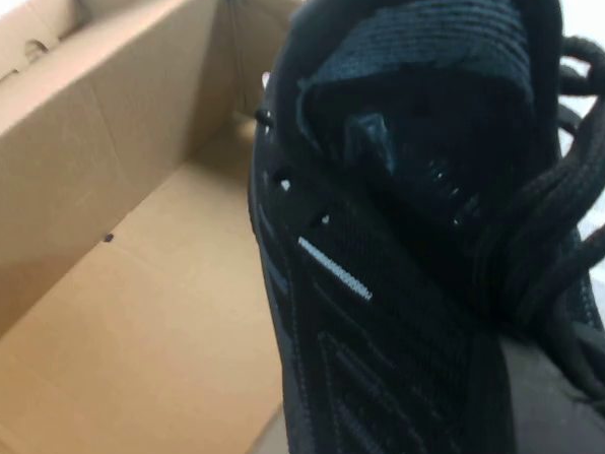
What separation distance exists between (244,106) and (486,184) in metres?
0.419

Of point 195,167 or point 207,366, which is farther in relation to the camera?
point 195,167

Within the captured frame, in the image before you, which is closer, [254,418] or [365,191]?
[365,191]

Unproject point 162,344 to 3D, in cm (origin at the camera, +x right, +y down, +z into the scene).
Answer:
(-8.9, 7.5, 39.2)

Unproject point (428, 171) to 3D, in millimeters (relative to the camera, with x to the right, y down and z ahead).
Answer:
(25, -11, 122)

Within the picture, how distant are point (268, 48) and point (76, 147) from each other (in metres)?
0.165

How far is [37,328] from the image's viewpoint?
1.302 ft

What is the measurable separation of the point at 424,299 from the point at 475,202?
0.076 feet

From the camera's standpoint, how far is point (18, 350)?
0.388 metres

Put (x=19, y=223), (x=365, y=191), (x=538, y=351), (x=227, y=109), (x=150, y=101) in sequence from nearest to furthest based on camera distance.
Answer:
(x=538, y=351) < (x=365, y=191) < (x=19, y=223) < (x=150, y=101) < (x=227, y=109)

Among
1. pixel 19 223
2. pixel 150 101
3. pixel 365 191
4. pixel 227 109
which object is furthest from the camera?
pixel 227 109

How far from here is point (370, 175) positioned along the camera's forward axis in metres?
0.123

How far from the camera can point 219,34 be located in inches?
18.34

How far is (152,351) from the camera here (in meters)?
0.389

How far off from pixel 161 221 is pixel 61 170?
9.2 centimetres

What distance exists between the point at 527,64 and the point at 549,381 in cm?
5.7

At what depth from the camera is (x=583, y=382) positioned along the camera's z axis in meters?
0.082

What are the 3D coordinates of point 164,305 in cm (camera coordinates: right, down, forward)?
(-9.1, 5.2, 40.8)

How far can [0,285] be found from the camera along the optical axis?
14.30 inches

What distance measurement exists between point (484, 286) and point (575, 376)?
28mm

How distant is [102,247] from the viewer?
17.02 inches

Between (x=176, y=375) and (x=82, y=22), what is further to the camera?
(x=82, y=22)

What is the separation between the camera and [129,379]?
37.8 centimetres
